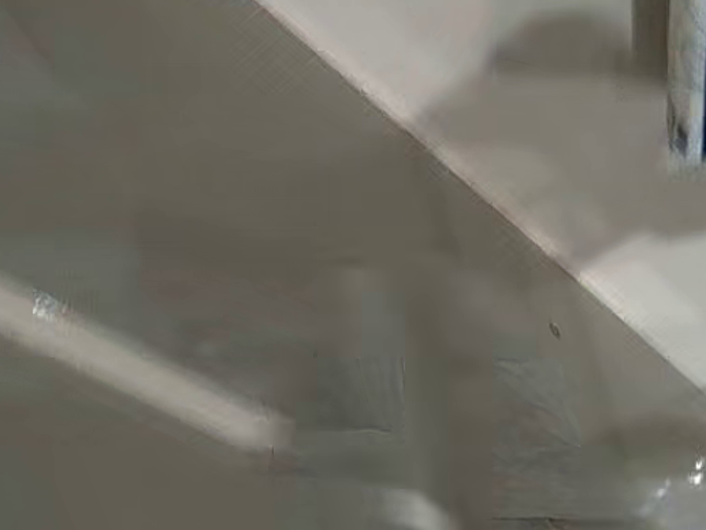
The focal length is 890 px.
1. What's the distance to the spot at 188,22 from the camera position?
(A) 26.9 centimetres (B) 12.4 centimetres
A
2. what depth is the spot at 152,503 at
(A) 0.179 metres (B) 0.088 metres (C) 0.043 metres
A
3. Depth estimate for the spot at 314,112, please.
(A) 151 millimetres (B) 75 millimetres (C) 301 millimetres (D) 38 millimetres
C
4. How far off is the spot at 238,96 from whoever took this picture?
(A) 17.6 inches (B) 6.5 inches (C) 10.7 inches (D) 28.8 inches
C
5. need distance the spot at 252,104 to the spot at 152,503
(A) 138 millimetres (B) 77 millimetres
A
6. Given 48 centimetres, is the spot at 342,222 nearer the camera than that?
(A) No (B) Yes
B
